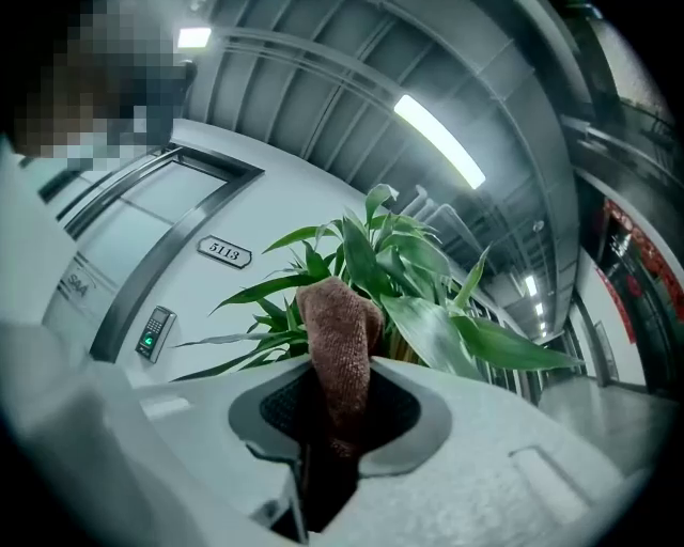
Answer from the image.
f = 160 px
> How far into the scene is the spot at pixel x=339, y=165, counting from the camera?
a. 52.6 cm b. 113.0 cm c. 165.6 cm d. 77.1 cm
c
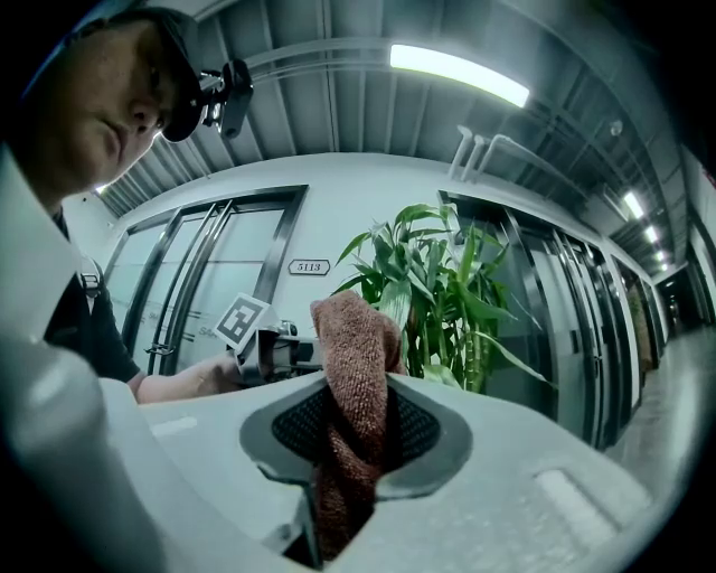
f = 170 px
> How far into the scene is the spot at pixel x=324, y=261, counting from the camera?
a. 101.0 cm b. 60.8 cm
a
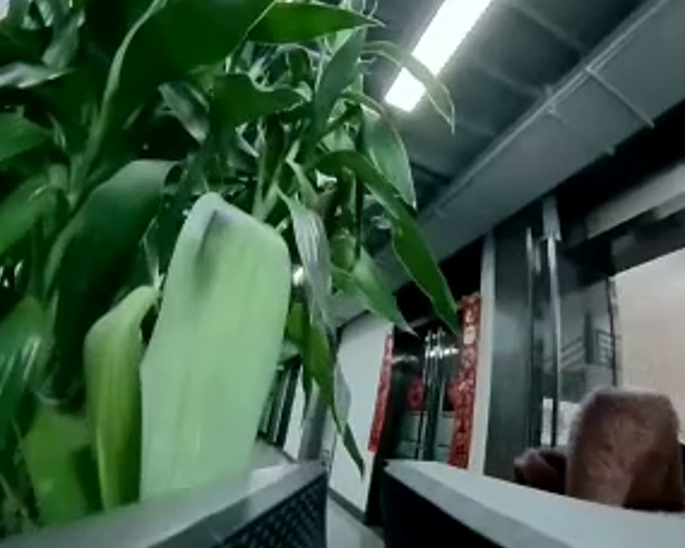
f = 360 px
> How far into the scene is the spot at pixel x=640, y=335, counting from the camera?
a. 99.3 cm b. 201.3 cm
b
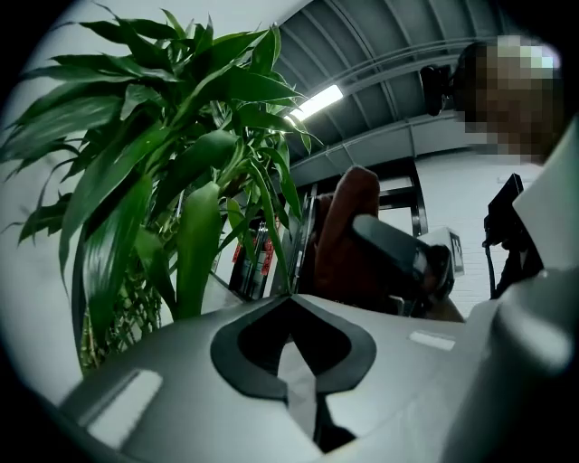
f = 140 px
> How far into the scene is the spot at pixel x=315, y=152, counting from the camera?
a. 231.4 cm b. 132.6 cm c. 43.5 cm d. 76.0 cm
a
